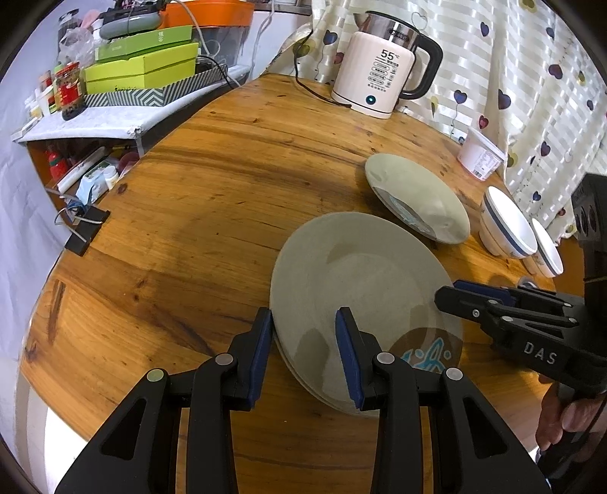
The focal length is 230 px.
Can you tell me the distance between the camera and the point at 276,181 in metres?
0.22

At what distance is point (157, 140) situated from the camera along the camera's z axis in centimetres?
32.7

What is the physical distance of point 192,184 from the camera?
19.6 centimetres

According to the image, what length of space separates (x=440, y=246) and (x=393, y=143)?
0.733 feet

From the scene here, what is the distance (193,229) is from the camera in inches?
6.69

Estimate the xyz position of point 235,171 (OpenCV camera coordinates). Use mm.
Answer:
(-66, -83, 217)

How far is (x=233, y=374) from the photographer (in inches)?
2.85

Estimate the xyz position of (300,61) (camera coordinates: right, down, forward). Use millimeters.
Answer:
(-4, -550, 498)

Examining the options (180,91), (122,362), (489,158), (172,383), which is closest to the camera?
(172,383)

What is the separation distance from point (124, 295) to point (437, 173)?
440 millimetres

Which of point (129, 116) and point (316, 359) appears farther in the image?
point (129, 116)

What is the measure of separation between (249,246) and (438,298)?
0.15 meters

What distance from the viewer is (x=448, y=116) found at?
20.42 inches

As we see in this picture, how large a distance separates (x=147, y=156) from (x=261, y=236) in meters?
0.18

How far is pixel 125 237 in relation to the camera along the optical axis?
15.1 cm

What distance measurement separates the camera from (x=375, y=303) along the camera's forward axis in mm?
148

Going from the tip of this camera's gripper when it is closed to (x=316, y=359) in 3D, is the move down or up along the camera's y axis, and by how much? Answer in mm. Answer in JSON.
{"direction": "down", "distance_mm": 18}

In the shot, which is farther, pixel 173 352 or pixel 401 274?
pixel 401 274

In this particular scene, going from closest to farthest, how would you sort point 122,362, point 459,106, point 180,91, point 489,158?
1. point 122,362
2. point 180,91
3. point 489,158
4. point 459,106

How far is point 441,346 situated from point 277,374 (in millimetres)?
112

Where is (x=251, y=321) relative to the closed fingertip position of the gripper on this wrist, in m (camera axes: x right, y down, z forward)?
(-0.032, 0.008, 0.011)

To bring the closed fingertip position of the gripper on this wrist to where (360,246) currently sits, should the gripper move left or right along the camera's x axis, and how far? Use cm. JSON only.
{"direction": "right", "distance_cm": 4.4}

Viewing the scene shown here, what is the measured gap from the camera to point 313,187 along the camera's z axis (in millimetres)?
225

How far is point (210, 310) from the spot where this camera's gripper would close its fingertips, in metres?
0.06

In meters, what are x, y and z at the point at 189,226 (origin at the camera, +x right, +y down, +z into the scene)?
(-0.090, -0.022, 0.170)

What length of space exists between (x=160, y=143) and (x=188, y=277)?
19.7 centimetres
